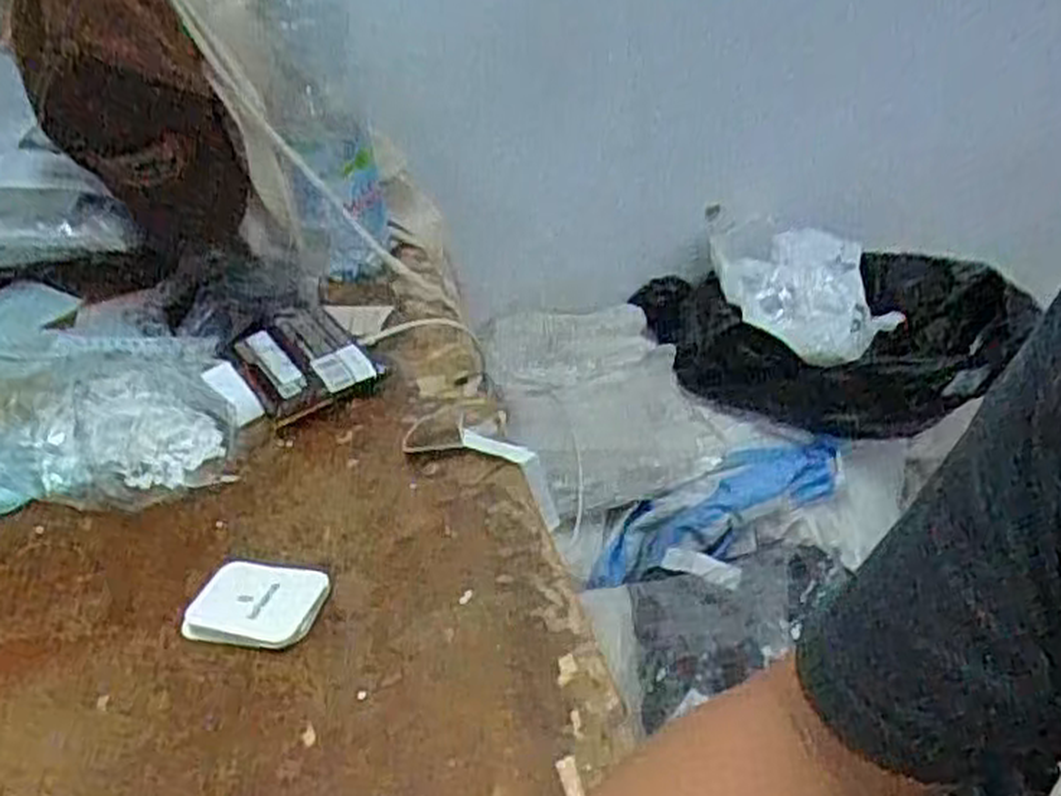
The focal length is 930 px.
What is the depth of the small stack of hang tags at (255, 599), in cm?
53.0
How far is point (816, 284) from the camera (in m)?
1.294
